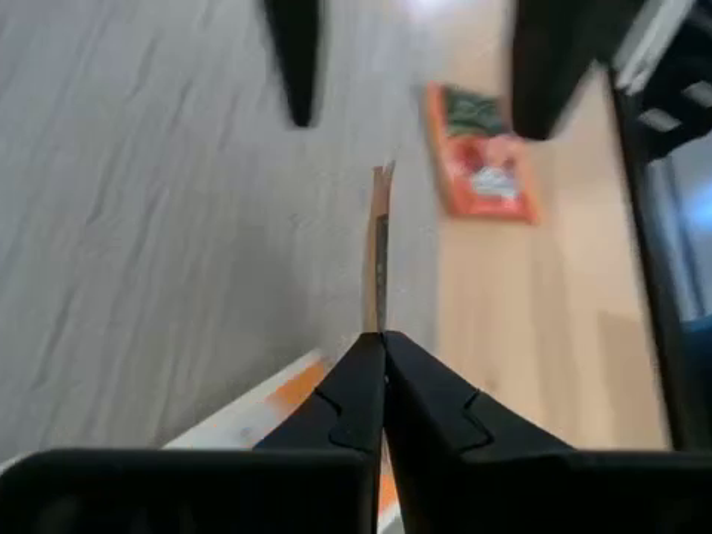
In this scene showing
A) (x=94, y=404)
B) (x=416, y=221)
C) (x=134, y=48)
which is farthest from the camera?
(x=416, y=221)

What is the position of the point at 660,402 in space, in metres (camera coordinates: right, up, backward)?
(0.166, -0.074, -0.265)

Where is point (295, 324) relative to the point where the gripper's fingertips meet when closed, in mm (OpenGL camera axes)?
(-29, -1, -71)

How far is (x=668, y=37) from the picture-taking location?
346 millimetres

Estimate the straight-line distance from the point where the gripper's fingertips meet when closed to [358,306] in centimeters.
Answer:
8.6

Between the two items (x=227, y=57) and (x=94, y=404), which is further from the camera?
(x=227, y=57)

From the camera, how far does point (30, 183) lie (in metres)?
0.154

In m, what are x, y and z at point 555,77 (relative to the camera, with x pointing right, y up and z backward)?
(0.037, 0.035, -0.090)

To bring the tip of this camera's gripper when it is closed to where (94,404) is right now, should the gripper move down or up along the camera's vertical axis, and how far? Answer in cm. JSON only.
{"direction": "down", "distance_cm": 2.1}

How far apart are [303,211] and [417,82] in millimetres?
110

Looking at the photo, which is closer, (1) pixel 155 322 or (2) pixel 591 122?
(1) pixel 155 322

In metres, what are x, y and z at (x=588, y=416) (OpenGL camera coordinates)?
(0.113, -0.073, -0.237)

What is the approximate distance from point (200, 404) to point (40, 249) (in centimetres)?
7.1

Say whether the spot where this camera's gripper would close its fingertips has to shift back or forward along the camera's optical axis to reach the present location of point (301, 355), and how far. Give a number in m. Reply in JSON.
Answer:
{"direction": "forward", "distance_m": 0.068}

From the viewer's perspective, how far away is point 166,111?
7.28 inches

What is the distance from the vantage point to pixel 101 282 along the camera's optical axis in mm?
154

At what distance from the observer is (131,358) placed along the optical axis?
15.0 centimetres

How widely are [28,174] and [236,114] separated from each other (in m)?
0.081

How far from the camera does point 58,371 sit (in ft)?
0.457

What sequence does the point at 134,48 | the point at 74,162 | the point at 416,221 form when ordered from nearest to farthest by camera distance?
the point at 74,162 → the point at 134,48 → the point at 416,221

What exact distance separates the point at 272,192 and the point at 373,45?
111 millimetres

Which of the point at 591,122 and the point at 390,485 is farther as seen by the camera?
the point at 591,122

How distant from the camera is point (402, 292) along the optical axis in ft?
0.682

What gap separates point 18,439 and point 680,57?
0.543 m

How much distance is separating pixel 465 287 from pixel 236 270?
10.7 centimetres

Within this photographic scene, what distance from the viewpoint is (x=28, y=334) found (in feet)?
0.456

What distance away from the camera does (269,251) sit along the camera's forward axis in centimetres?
18.6
